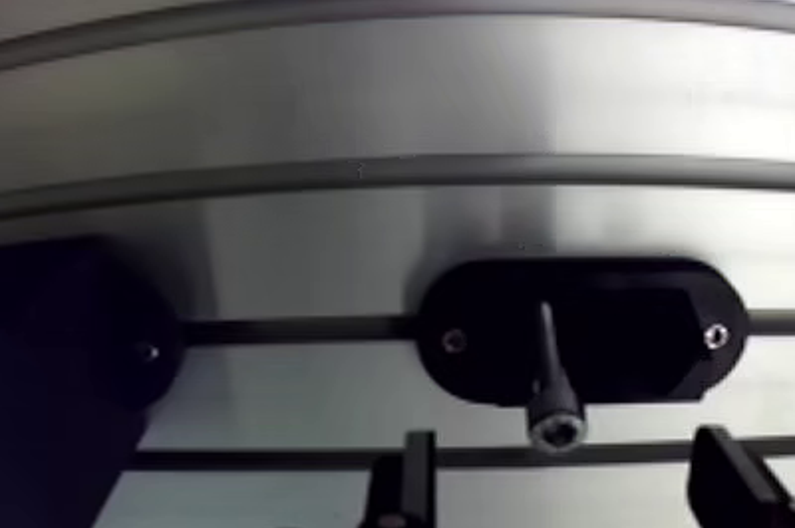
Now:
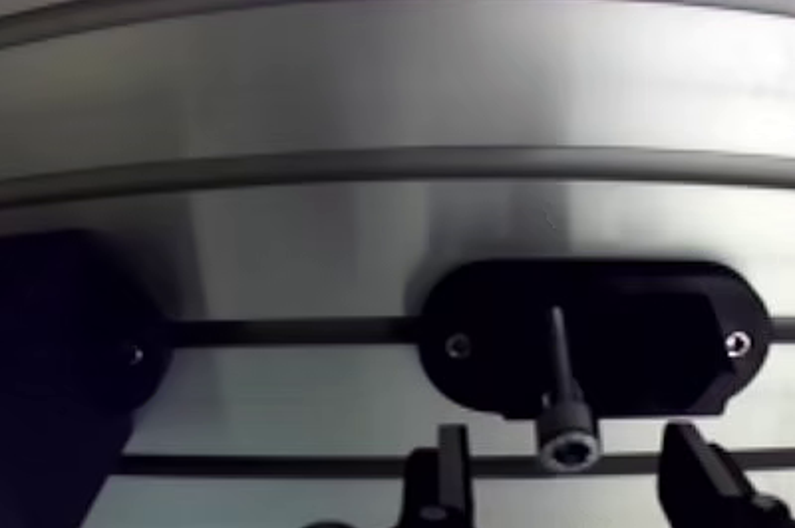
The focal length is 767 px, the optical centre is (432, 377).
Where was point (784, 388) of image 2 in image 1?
[763, 378]
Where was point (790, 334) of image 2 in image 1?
[766, 326]
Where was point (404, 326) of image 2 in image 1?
[403, 323]
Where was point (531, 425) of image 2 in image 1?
[522, 413]
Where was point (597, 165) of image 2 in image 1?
[580, 170]
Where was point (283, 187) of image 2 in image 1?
[289, 194]
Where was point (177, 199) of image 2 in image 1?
[190, 206]
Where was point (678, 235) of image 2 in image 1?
[658, 234]
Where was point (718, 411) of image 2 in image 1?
[696, 398]
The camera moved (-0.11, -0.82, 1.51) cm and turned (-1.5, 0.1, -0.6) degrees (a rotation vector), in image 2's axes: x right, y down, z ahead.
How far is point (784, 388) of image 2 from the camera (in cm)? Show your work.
Same point in image 1: (763, 378)
Lens distortion: too large to triangulate
Depth ≈ 23.0 cm
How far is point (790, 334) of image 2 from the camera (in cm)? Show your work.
Same point in image 1: (766, 326)
Lens distortion: too large to triangulate
Depth ≈ 22.3 cm
